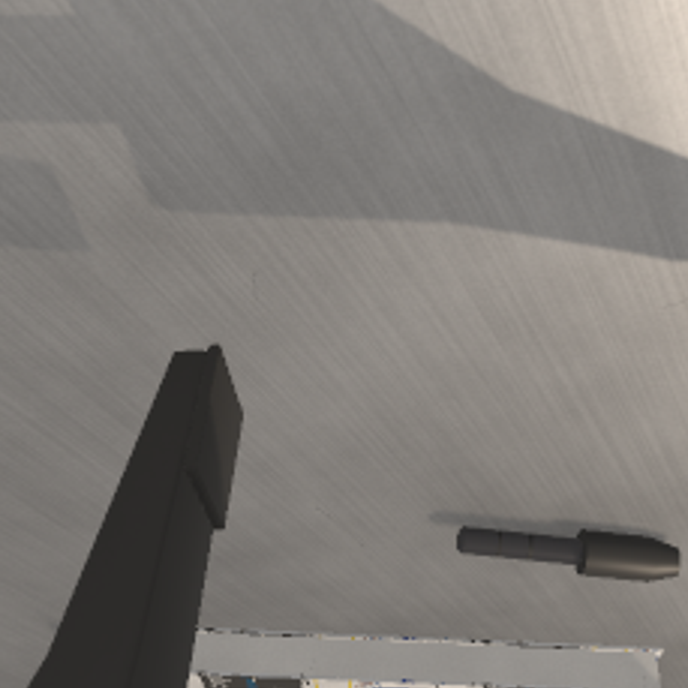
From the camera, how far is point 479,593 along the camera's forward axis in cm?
24.0

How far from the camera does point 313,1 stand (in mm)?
108

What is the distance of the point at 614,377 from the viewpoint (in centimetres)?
16.0

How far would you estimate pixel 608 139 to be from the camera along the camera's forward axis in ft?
0.389

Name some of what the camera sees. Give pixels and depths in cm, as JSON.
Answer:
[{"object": "plug", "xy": [581, 551], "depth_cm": 20.2}]

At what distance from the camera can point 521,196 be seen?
0.129m
